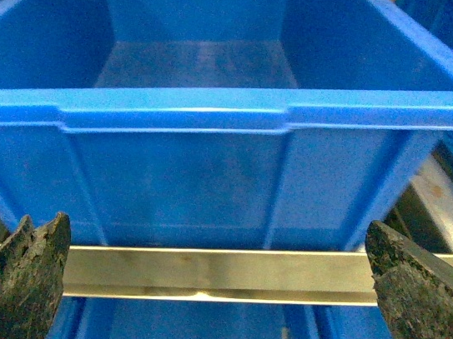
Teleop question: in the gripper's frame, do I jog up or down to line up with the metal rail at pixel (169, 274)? Down.
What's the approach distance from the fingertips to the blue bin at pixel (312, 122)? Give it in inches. Approx. 3.0 in.
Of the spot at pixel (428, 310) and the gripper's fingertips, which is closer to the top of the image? The gripper's fingertips.
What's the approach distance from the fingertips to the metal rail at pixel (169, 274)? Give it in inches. Approx. 4.6 in.
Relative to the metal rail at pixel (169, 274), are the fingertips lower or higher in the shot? Higher.
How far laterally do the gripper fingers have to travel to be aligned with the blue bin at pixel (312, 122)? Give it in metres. Right by 0.053 m.
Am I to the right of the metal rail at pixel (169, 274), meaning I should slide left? Yes.
